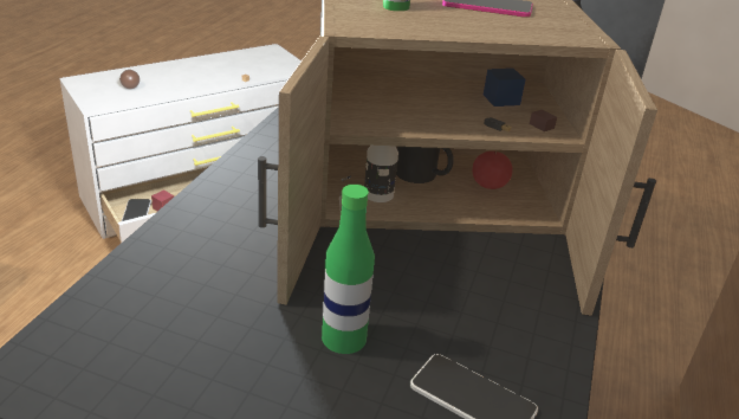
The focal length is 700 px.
**Question:** Say whether the surface at (x=273, y=121) is located less than 2 m from the camera that shot this.
A) No
B) Yes
**Answer:** B

**Question:** Tell me how far it is between the surface at (x=509, y=17) and the block at (x=504, y=86).
A) 0.06 m
B) 0.12 m
**Answer:** B

**Question:** distance camera the block at (x=504, y=86)
A) 0.41 m
B) 0.69 m
C) 1.18 m
D) 2.00 m
**Answer:** C

**Question:** Give me the depth of the surface at (x=681, y=381).
A) 1.87 m
B) 1.11 m
C) 3.14 m
**Answer:** A

**Question:** Compare the surface at (x=720, y=283) with the surface at (x=555, y=76): which one is closer to the camera?
A) the surface at (x=555, y=76)
B) the surface at (x=720, y=283)
**Answer:** A

**Question:** Tell me the distance from the camera to the surface at (x=545, y=176).
A) 1.27 m
B) 2.05 m
**Answer:** A

